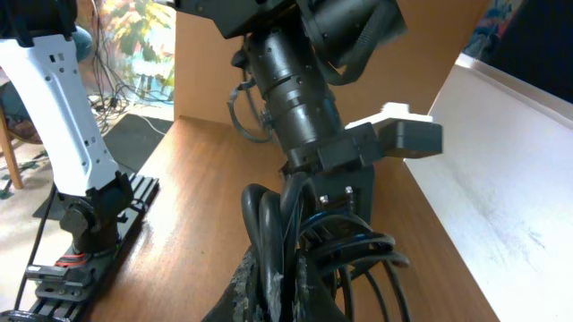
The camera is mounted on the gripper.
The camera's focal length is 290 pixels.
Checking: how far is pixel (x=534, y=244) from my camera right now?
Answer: Roughly 54.6 cm.
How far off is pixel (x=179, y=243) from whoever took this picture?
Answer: Roughly 55.8 cm.
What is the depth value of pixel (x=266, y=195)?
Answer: Roughly 9.7 cm.
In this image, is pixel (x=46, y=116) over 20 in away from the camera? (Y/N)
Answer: N.
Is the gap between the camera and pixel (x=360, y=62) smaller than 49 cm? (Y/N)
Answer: Y.
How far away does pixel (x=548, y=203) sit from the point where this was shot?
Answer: Roughly 53.7 cm.
